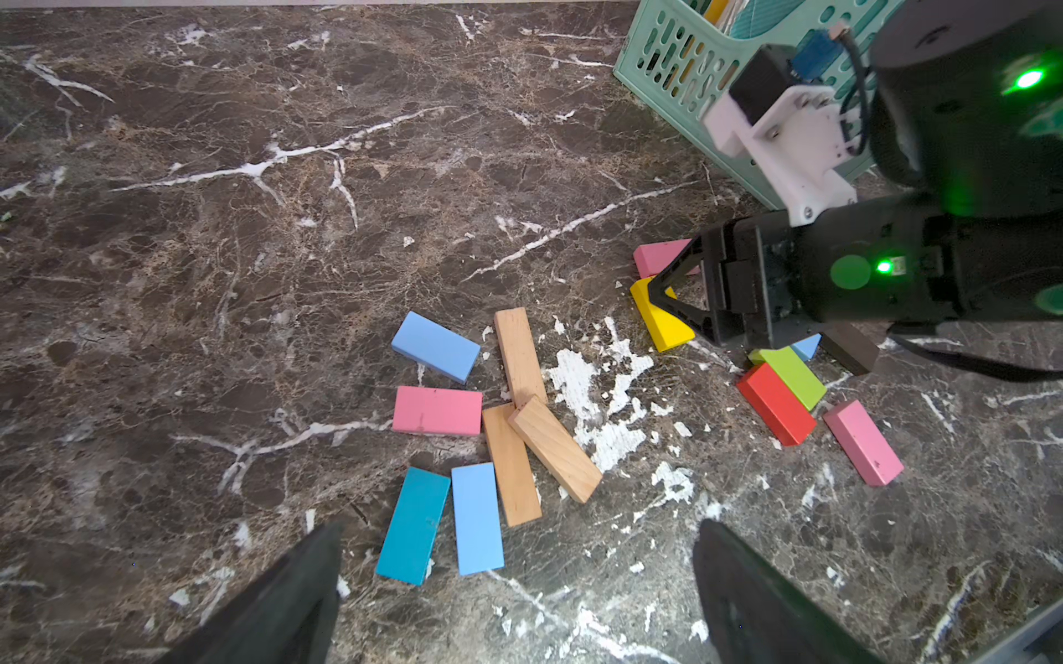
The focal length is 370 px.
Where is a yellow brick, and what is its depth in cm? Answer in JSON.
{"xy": [670, 333], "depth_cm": 31.1}
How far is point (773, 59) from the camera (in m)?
0.189
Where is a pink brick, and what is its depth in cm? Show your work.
Pixel: (854, 430)
Opposite edges: (847, 454), (880, 432)
Apparent size = √((880 - 847)² + (454 - 432)²) = 40 px
True size ≈ 3.4 cm
Distance = focal length × true size / apparent size = 370 × 3.4 / 40 = 31.4 cm
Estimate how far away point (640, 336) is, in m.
0.324
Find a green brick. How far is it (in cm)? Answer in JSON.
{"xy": [784, 361], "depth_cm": 32.2}
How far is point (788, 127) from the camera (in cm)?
19.9
